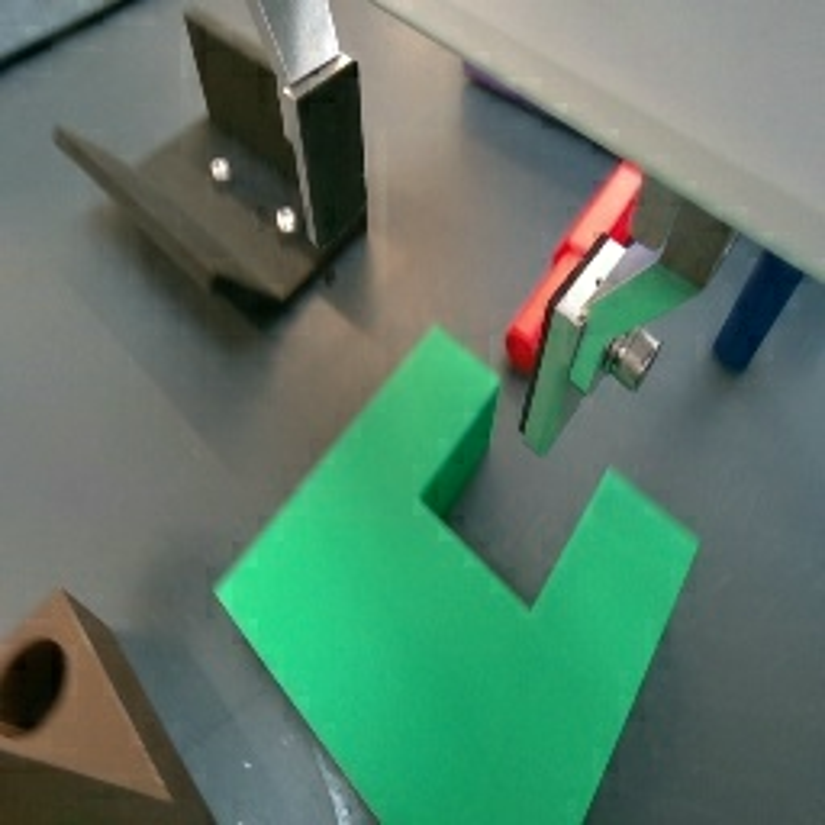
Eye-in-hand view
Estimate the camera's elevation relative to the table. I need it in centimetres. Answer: 16.6 cm
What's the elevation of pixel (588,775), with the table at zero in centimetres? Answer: 3.0 cm
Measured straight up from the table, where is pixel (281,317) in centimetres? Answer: 0.0 cm
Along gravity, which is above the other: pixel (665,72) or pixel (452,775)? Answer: Pixel (665,72)
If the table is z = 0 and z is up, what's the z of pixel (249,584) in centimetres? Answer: 2.9 cm
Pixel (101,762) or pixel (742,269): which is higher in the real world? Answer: Pixel (101,762)
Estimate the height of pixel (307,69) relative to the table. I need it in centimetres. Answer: 9.1 cm
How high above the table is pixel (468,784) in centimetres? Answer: 3.0 cm
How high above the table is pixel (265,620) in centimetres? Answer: 2.9 cm
